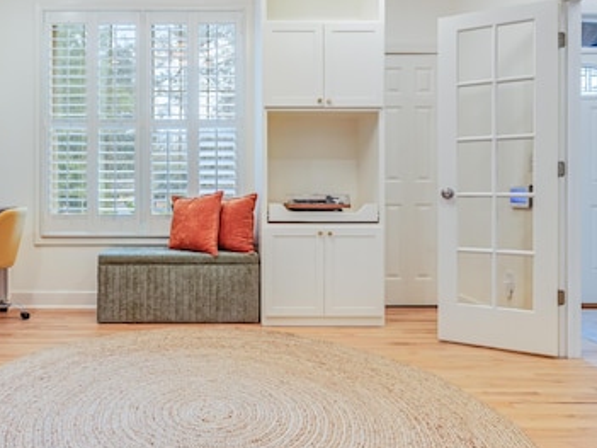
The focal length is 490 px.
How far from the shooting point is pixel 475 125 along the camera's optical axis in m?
3.46

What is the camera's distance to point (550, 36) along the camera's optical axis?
3.26 m

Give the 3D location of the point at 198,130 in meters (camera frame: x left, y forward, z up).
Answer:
(0.86, 4.07, 0.79)

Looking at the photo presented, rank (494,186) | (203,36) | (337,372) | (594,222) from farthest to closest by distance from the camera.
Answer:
(594,222), (203,36), (494,186), (337,372)

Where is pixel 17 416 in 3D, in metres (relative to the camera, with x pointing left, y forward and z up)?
(1.17, 1.89, -0.81)

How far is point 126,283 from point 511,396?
243 centimetres

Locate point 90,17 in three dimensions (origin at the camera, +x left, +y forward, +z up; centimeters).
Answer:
(174, 386, 172)

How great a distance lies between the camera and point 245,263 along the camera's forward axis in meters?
3.61

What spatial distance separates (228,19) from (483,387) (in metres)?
3.25

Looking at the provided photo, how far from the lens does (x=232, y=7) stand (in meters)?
4.08

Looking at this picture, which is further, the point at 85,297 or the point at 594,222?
the point at 594,222

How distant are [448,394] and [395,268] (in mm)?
2027

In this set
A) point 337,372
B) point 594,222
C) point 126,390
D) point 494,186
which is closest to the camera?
point 126,390

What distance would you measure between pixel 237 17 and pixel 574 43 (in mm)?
2355

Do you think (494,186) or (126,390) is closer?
(126,390)

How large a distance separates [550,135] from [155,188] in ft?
9.10

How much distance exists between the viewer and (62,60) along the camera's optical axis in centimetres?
384

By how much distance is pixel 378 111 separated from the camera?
3.82 m

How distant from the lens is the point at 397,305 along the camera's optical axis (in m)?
4.51

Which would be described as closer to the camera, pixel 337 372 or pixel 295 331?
pixel 337 372

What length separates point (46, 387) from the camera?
2.21 meters

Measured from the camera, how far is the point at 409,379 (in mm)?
2693

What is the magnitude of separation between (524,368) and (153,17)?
3623 millimetres
